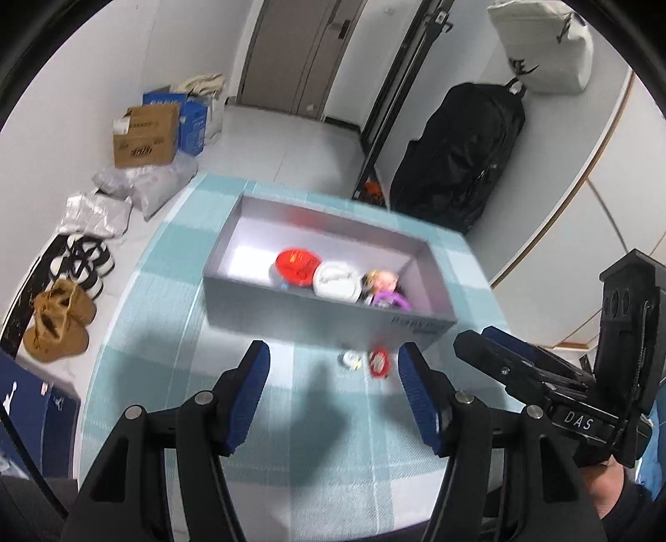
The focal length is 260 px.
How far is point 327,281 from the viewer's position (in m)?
0.210

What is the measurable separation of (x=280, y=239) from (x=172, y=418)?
0.622ft

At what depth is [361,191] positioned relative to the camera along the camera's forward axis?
3.753 ft

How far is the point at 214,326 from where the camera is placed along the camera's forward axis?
0.175 metres

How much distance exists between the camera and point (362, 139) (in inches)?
76.96

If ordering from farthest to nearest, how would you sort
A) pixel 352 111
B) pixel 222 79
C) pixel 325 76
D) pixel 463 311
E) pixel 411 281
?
pixel 352 111 > pixel 325 76 > pixel 222 79 > pixel 463 311 > pixel 411 281

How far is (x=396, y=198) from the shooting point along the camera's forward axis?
0.642 metres

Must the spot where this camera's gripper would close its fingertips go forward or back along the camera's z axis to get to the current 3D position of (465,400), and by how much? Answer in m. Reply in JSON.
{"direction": "back", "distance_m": 0.060}

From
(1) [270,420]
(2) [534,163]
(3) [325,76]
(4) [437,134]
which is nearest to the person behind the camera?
(1) [270,420]

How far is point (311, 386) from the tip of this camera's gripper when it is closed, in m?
0.061

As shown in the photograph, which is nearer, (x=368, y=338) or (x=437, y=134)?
(x=368, y=338)

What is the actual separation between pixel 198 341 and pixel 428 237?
0.339 m

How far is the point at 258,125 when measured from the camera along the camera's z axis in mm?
1612

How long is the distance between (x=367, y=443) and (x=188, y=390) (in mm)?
130

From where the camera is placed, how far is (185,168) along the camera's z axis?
2.829 feet

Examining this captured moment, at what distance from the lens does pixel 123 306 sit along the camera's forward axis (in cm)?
15.6

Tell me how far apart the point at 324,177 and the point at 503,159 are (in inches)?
40.43

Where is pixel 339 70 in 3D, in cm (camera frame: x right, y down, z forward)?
(6.6, -187.8, 167.4)

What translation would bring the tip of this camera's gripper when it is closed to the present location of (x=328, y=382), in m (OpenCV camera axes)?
(-0.003, 0.038, 0.051)

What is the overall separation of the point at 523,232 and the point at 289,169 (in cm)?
116.7

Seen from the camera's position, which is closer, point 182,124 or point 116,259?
point 116,259

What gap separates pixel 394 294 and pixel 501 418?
0.183 meters

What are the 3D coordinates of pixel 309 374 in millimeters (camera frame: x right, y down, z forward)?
(-17, 66, 181)

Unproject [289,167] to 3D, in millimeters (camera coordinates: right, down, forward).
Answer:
(-229, -630, 1272)

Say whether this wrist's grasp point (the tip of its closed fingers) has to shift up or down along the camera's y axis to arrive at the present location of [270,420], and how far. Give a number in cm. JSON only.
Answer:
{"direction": "down", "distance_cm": 5.5}

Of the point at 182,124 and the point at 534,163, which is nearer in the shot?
the point at 534,163

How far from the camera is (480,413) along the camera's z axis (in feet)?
0.207
